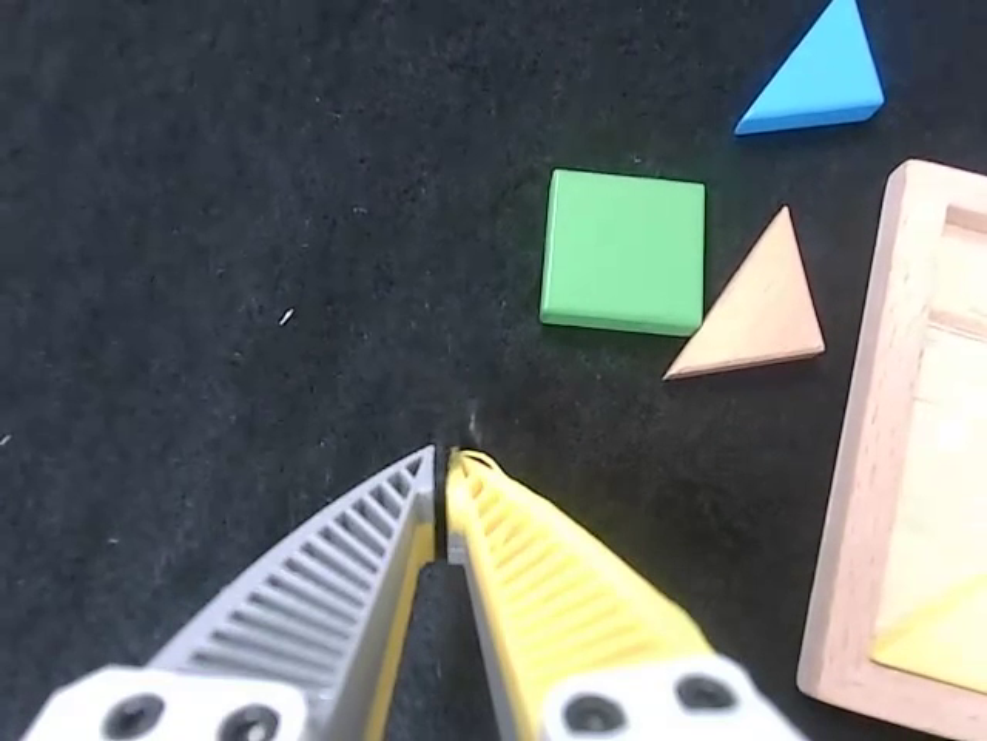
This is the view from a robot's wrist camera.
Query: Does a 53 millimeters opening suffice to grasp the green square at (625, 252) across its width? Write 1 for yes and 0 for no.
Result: 1
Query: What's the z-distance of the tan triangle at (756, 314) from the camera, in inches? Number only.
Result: 6.0
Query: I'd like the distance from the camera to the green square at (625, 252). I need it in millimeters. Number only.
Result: 154
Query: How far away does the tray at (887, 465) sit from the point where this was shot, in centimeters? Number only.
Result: 14.4
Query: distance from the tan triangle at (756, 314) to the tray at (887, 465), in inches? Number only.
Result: 1.6
